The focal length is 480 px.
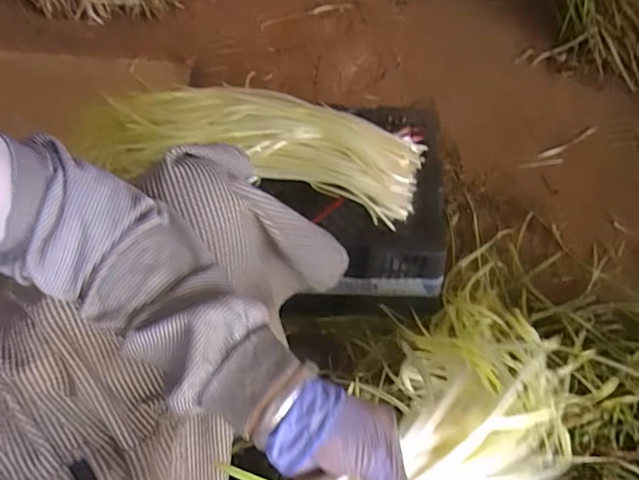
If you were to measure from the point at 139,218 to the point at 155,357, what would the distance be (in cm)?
8.9

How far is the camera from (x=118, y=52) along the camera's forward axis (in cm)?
119.9

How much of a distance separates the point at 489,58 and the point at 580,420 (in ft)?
3.276

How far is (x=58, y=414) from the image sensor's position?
36.4cm

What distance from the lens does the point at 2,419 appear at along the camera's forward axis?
0.347 meters

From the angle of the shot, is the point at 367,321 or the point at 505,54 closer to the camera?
the point at 367,321

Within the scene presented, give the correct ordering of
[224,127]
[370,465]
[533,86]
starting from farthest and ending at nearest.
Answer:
[533,86] → [224,127] → [370,465]

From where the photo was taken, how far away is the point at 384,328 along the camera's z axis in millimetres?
711

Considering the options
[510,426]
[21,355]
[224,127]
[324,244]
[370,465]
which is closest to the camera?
[370,465]

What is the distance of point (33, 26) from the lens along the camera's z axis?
1263 mm

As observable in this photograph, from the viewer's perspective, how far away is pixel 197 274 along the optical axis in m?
0.313

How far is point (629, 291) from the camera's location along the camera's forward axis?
767mm

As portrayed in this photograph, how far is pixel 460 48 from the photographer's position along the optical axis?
128.9 centimetres

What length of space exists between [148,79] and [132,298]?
3.196 feet

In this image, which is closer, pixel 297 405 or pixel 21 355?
pixel 297 405

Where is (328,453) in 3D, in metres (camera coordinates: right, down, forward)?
(0.005, 0.122, 0.277)

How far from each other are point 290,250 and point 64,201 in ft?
0.696

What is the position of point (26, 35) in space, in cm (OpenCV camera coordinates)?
(-77.6, -54.2, 128.2)

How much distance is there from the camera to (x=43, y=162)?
0.298 m

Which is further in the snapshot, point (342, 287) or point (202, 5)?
point (202, 5)

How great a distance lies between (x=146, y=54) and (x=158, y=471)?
105.5cm

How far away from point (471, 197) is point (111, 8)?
1002 mm

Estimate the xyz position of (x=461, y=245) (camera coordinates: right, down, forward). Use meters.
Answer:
(0.243, 0.010, 0.830)
